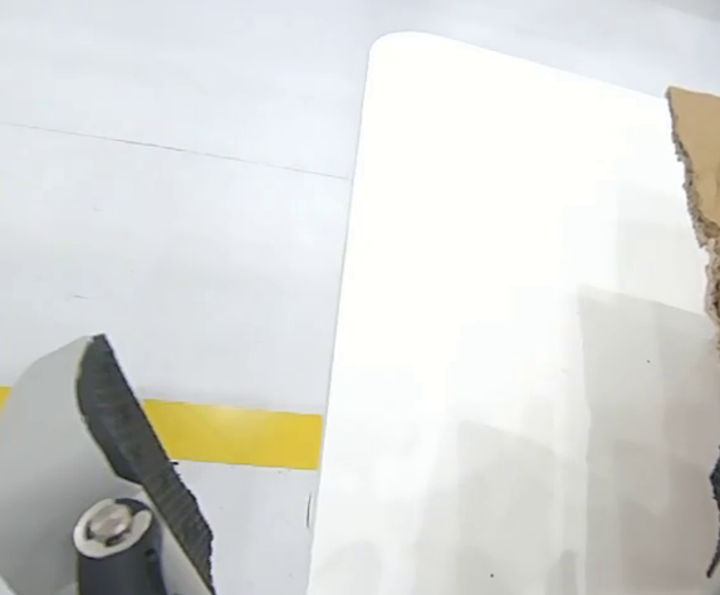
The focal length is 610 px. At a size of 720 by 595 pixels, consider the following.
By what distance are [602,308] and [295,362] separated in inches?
30.93

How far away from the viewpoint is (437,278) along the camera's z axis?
30.2 centimetres

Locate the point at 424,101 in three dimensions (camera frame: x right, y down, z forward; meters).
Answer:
(0.042, -0.127, 0.400)

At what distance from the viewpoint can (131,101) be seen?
55.06 inches

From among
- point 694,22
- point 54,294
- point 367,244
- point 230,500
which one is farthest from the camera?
point 694,22

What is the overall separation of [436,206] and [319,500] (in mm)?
178

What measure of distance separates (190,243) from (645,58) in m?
1.695

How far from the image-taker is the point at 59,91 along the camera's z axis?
4.534 feet

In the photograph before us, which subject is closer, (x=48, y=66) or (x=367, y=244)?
(x=367, y=244)

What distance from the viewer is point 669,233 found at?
0.360 m

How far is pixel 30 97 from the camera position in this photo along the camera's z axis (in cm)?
135.7

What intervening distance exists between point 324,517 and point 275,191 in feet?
3.708

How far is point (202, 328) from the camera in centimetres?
106.6

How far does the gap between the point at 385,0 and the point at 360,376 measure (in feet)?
6.152

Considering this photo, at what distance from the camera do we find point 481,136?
1.270 feet

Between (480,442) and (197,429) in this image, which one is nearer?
(480,442)

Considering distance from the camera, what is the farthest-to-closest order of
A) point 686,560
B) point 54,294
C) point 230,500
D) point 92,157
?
point 92,157 → point 54,294 → point 230,500 → point 686,560

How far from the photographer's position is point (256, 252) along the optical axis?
1.190 meters

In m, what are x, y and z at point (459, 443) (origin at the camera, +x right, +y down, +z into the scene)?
(0.041, 0.061, 0.245)

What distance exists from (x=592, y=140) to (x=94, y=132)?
1161mm

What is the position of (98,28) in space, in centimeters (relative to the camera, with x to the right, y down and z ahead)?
(-60.9, -62.8, 154.3)

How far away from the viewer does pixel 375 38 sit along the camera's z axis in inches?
68.69

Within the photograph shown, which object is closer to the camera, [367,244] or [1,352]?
[367,244]
